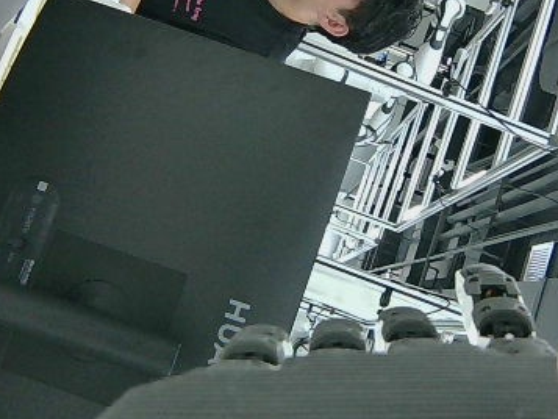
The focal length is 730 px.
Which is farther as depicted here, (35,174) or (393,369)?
(35,174)

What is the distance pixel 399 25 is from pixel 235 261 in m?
0.894

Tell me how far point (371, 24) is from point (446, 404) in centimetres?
134.5

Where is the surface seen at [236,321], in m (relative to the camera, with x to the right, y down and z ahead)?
(-0.034, 0.093, 0.623)

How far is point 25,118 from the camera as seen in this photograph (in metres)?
0.658

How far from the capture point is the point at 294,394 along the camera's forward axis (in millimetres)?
94

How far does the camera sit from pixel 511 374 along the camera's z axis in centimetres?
9.6

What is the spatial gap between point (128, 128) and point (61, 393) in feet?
0.742

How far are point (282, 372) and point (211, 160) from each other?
55.0 centimetres

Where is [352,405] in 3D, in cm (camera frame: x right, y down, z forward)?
(0.9, 2.4, 9.2)

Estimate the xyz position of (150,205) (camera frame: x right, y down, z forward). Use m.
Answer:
(-0.109, -0.004, 0.639)

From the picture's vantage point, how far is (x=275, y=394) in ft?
0.308

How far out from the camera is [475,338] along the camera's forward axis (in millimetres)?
187

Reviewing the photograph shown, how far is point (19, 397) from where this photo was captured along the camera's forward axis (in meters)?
0.628

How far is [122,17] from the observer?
0.671 m

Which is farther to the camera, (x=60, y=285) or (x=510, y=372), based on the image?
(x=60, y=285)

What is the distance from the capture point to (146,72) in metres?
0.658

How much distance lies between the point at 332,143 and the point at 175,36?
174 millimetres

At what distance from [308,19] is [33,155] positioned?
900mm

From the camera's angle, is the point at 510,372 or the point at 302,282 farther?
the point at 302,282

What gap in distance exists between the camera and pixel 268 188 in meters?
0.635
